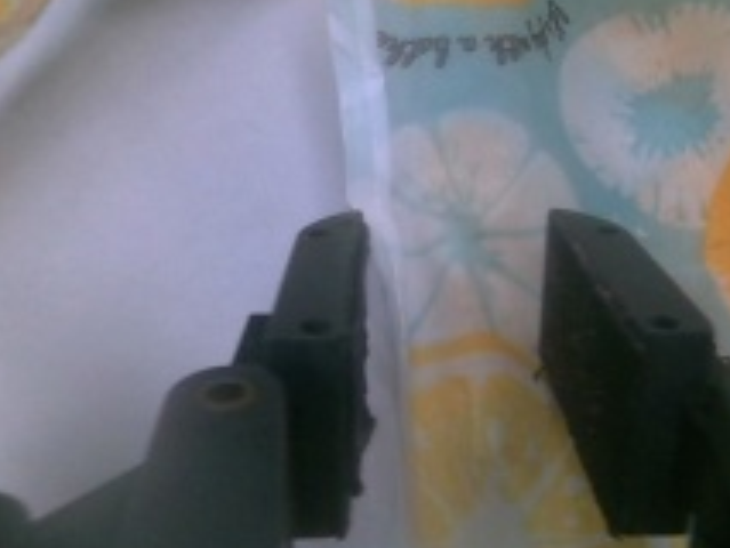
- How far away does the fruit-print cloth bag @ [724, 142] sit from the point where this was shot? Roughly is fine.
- 11 cm.
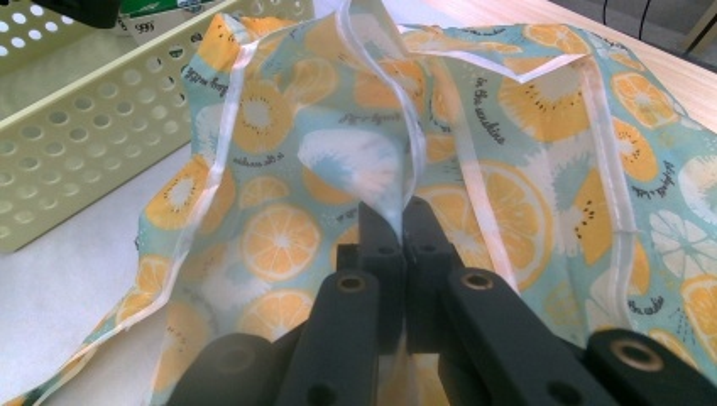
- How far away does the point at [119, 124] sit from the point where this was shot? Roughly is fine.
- 23 cm.
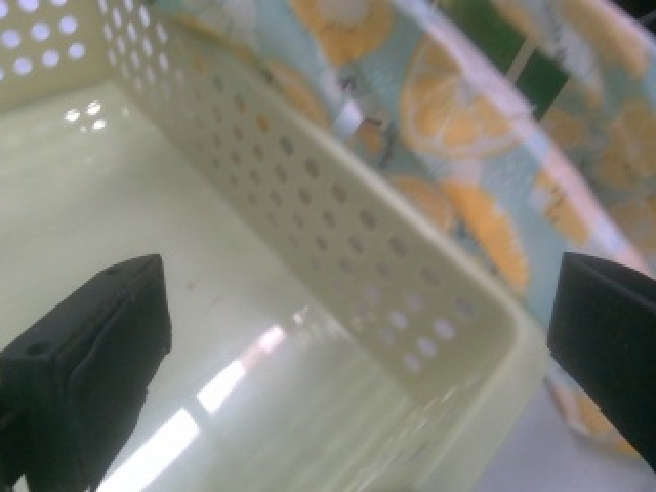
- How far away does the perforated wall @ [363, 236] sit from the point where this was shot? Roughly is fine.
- 17 cm.
